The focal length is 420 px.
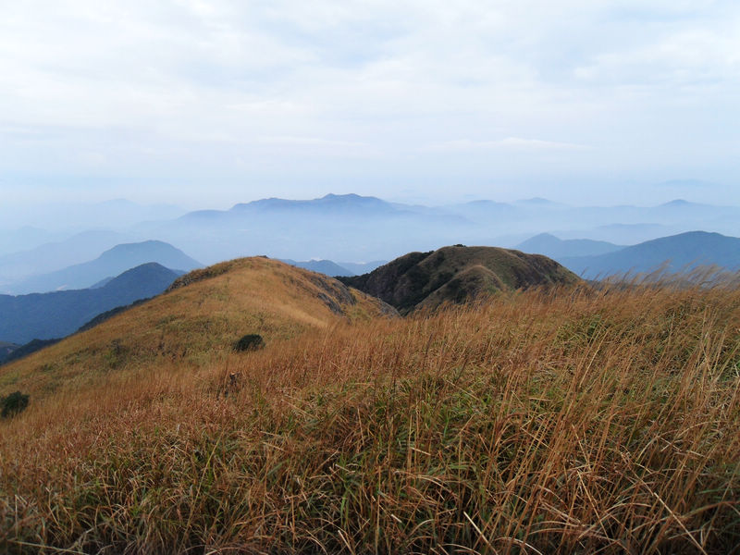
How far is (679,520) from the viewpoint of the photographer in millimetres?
2578

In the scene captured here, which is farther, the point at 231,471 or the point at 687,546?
the point at 231,471

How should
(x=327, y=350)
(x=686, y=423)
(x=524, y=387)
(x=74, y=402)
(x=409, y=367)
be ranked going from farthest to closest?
(x=74, y=402) > (x=327, y=350) > (x=409, y=367) > (x=524, y=387) > (x=686, y=423)

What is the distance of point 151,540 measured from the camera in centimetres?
326

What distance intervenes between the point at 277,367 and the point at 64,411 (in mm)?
4913

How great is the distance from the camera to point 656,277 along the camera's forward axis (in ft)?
27.9

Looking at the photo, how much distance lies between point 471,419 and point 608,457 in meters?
1.08

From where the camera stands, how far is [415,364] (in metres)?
5.37

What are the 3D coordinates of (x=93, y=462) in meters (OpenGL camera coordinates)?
(-2.77, -1.86, -4.25)

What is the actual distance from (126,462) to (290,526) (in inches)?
82.7

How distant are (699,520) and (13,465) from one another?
6.49 metres

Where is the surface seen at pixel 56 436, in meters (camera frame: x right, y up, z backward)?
(-4.26, -2.16, -5.76)

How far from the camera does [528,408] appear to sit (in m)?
3.70

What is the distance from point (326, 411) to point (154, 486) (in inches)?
64.9

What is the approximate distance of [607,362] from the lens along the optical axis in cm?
423

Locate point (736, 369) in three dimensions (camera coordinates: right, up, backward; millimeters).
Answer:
(4025, -1010, -4645)

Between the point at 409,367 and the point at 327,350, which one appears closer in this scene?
the point at 409,367

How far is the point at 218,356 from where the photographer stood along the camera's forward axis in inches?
603

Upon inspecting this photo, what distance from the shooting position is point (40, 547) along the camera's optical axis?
3223 mm

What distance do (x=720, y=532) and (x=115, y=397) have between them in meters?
9.25

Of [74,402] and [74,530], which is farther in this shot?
[74,402]

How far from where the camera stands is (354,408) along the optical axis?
14.0 feet

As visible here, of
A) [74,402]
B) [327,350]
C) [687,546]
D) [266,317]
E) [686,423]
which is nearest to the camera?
[687,546]
